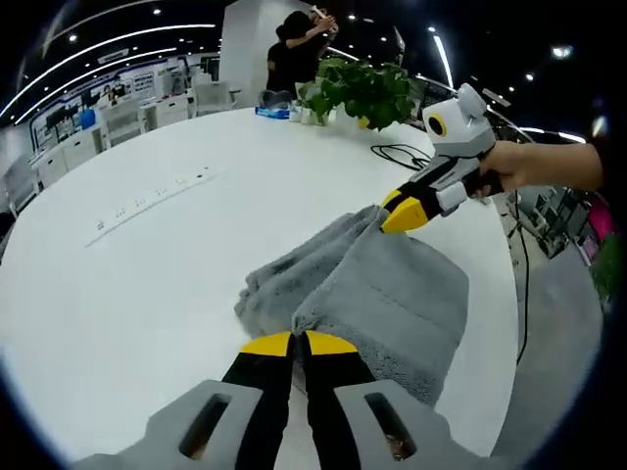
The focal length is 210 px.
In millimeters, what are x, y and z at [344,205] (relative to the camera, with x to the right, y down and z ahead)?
(57, -50, 311)

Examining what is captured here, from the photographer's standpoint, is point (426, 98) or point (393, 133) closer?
point (393, 133)

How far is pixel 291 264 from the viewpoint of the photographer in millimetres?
175

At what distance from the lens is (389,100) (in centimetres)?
48.0

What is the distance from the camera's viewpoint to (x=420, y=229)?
0.975ft

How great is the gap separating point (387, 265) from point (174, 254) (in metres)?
0.224

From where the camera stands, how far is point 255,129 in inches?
22.37

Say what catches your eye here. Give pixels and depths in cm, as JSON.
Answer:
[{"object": "grey fluffy towel", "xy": [391, 294], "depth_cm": 16.2}]

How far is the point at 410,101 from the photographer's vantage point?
49.7cm

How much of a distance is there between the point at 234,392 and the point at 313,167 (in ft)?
1.299

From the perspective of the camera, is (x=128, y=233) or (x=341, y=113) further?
(x=341, y=113)

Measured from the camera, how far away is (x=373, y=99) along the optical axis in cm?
48.5

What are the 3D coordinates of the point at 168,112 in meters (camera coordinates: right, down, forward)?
(-1.581, -1.435, 1.641)

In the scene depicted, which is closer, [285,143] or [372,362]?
[372,362]

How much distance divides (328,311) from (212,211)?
0.208 metres

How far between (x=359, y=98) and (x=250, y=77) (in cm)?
285.8

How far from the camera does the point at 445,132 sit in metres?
0.169

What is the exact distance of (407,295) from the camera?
16.3 centimetres
